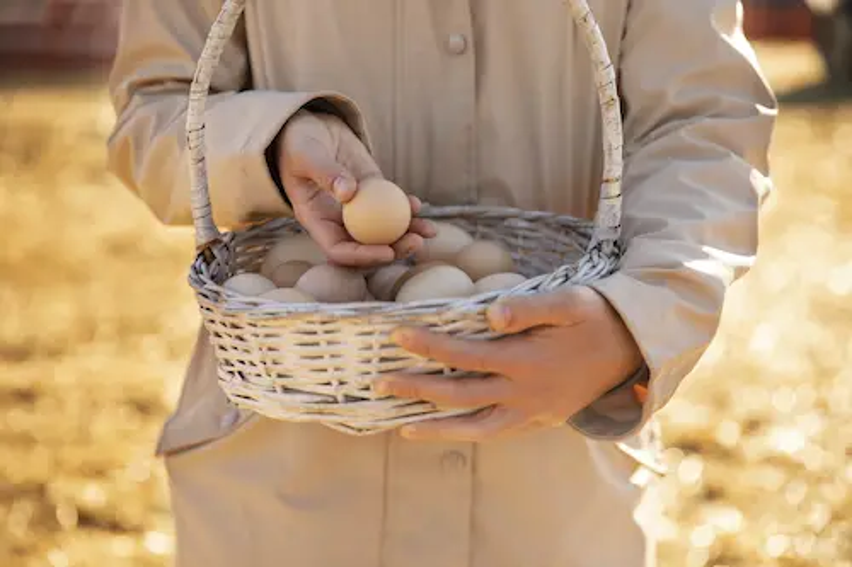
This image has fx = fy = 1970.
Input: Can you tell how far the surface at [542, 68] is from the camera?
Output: Roughly 158 cm from the viewpoint.
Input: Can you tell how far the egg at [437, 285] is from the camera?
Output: Roughly 146 cm from the viewpoint.
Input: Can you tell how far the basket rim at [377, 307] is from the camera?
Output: Roughly 133 cm from the viewpoint.
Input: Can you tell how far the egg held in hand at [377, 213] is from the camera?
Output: Roughly 145 cm from the viewpoint.
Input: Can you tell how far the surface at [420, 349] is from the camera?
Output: Roughly 132 cm from the viewpoint.
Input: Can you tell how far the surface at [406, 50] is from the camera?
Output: Roughly 158 cm from the viewpoint.
